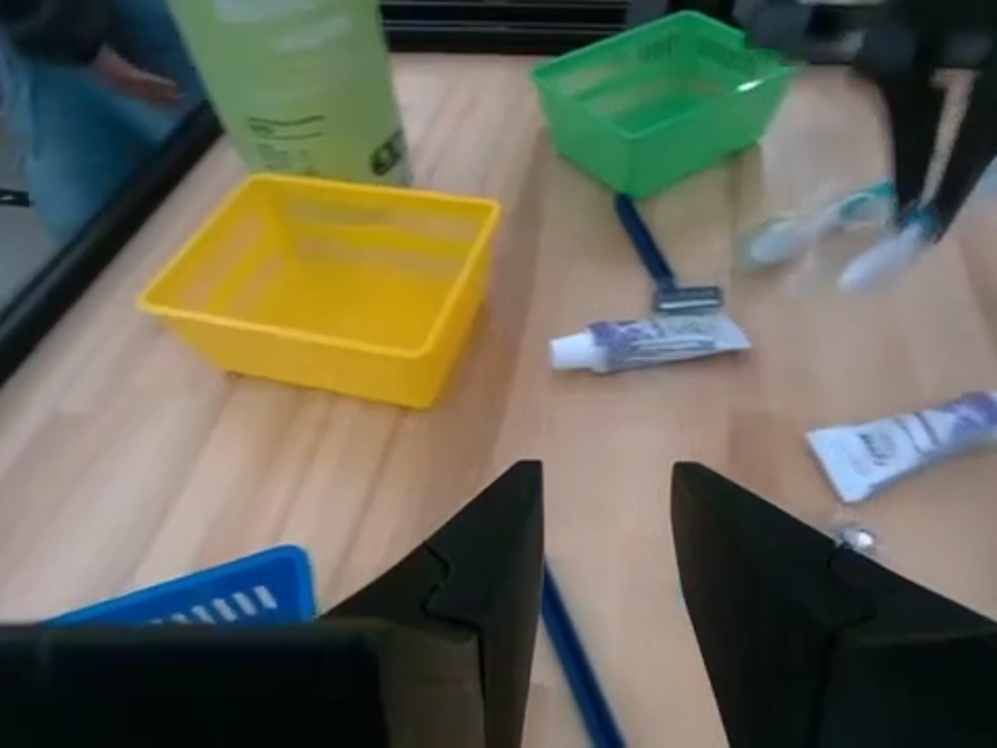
Prompt: How far am I from the green canister seen at (287, 52), measured at the fingertips? Measure in centimeters. Format: JSON
Response: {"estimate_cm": 34.3}

Prompt: What's the lateral misalignment of the white mini tube seen at (634, 343) relative to the jaws? Measure in centimeters. Format: JSON Use signs: + is right.
Response: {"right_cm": 3.1}

Prompt: How far ahead of your fingertips is the white mini tube seen at (634, 343), counting only the way the gripper faces? Measure in centimeters. Format: JSON
Response: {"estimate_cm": 22.2}

